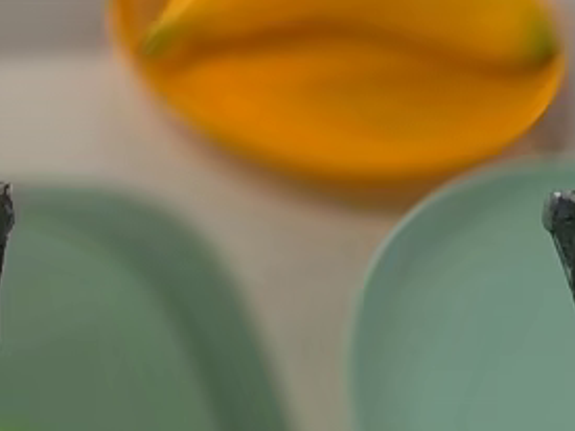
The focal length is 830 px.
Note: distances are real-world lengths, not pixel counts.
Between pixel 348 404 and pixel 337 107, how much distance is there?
13.0cm

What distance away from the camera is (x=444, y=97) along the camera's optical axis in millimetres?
346

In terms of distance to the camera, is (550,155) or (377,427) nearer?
(377,427)

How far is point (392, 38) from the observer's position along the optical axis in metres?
0.365

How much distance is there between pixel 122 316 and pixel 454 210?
0.118 m

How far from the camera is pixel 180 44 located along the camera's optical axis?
33.1 centimetres

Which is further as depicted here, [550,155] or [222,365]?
[550,155]

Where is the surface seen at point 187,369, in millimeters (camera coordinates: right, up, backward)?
(-29, -44, -246)

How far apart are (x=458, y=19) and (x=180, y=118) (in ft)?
0.428

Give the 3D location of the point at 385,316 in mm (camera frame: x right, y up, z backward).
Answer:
(30, -30, -260)

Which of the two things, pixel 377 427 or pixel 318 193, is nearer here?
pixel 377 427

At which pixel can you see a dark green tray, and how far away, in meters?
[170, 352], 0.249 meters

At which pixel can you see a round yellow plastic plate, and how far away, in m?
[295,105], 0.329 m

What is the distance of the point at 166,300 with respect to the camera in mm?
260

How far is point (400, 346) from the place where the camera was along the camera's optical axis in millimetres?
257

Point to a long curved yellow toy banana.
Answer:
[369, 3]

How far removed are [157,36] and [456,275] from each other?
147 millimetres

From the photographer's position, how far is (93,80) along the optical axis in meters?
0.327

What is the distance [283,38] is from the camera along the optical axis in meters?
0.354

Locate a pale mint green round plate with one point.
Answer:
(494, 352)

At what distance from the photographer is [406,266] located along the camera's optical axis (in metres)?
0.273
